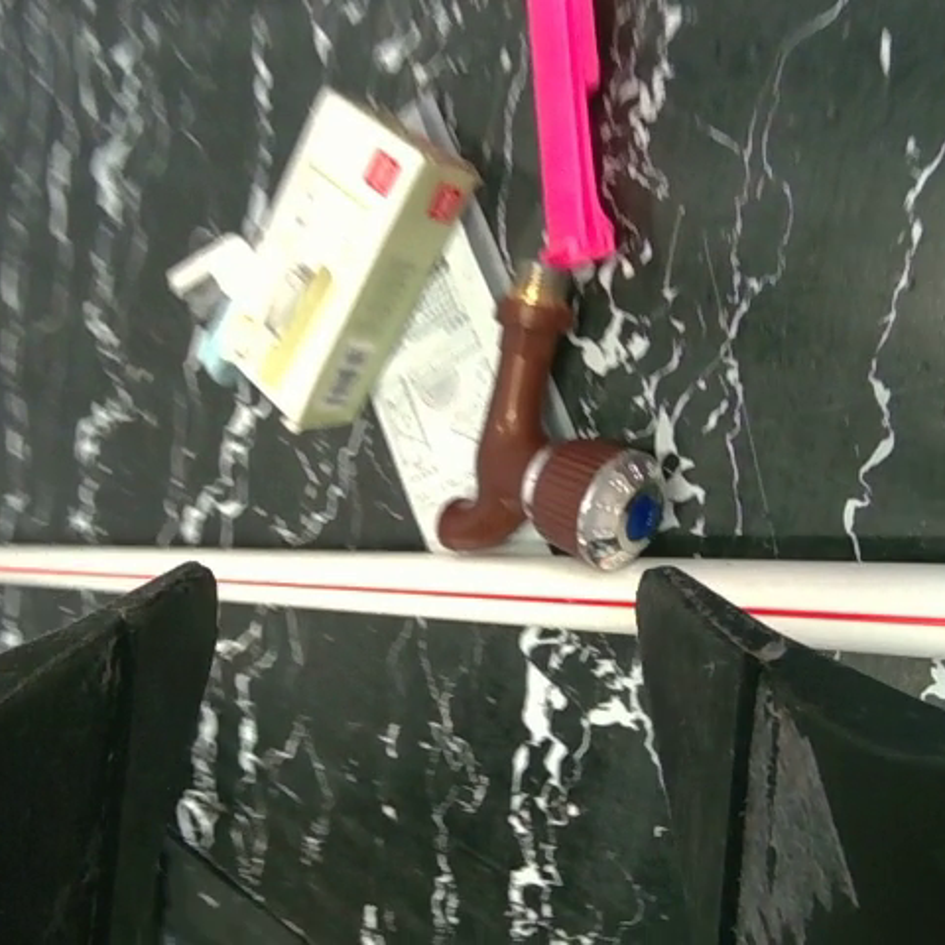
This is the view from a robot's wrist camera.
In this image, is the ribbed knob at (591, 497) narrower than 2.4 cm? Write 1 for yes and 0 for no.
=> 0
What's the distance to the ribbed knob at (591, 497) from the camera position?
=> 25.4 cm
